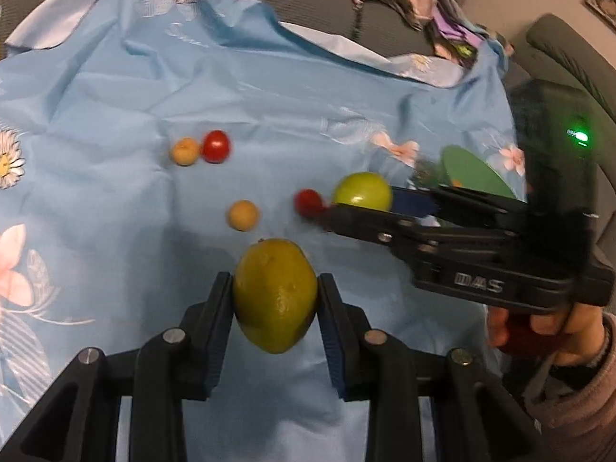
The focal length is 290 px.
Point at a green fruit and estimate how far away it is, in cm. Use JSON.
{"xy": [368, 190], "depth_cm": 17.6}
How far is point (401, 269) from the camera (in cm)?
28.0
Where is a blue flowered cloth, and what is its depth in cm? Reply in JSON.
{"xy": [52, 229], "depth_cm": 17.8}
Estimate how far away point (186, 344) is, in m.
0.073
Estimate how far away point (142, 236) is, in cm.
19.9
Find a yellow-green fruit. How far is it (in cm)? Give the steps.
Location: (273, 282)
Edges: (232, 290), (314, 301)
Apparent size = sqrt((314 - 232)^2 + (301 - 290)^2) = 83 px
Actual size ≈ 3.0 cm
Distance from the camera = focal length * actual size / apparent size = 290 * 3.0 / 83 = 10.5 cm
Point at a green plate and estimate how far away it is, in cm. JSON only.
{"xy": [466, 171], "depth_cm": 39.3}
